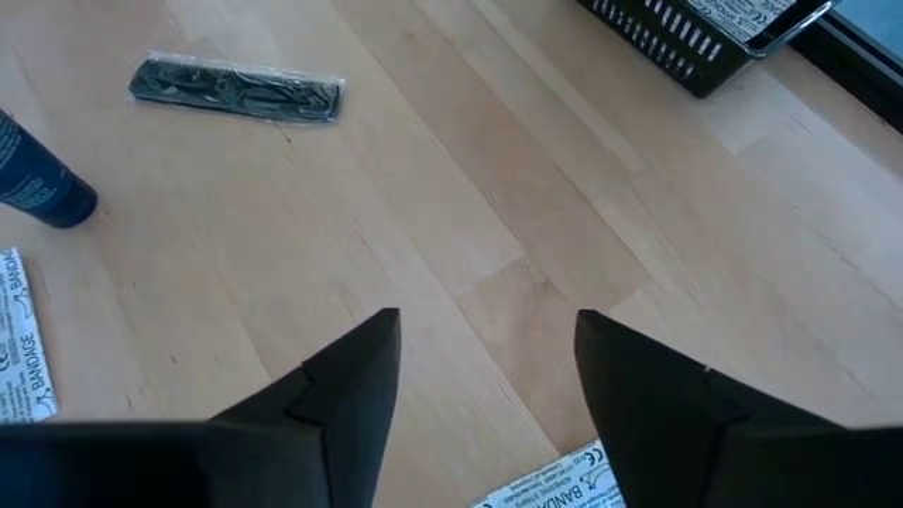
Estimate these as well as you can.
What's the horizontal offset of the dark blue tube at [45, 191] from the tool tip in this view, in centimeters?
left: 20.4 centimeters
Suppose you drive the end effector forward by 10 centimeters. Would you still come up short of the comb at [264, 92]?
yes
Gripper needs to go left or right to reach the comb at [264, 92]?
left
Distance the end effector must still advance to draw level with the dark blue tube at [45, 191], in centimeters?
11.8 centimeters
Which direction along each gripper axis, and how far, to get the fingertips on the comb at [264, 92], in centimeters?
left: 12.3 centimeters, up: 4.9 centimeters, forward: 19.7 centimeters
